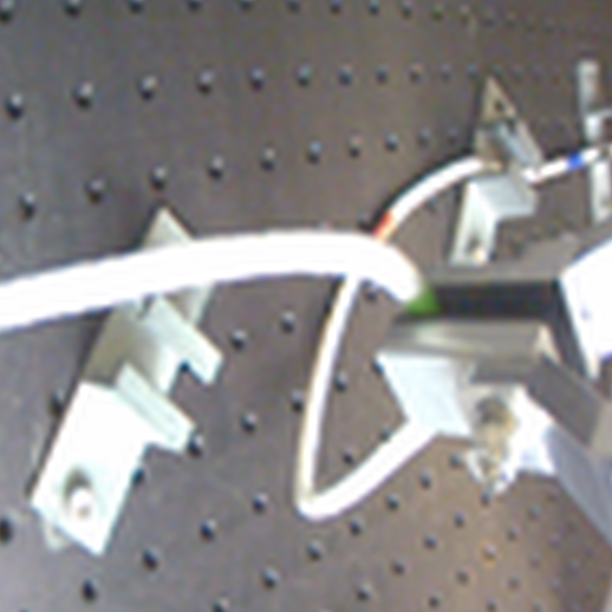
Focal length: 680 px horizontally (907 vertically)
What distance separates the fixture at (139, 406) from the camera?
Answer:
Around 20.0 cm
Answer this for the image: point (224, 35) closer to the camera than point (68, 472)?
Answer:
Nope
How far away does point (237, 29) sit from the point where this was shot?
Answer:
Around 25.9 cm
What's the camera depth reading for point (87, 498)?
Answer:
Around 20.7 cm
Point (387, 205) is how far from the camera?
Answer:
Around 31.3 cm
Guess how far point (348, 55) is from the lens.
Answer:
Around 29.8 cm
Along the viewing direction, how far away is point (309, 556)?
Answer:
Around 27.8 cm
